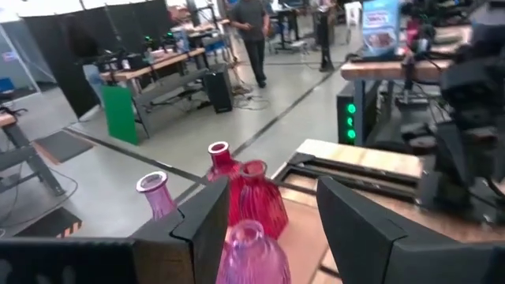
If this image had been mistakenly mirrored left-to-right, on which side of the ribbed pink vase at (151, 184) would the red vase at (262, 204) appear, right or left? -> left
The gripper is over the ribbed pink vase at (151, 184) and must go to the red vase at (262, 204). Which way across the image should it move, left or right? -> right
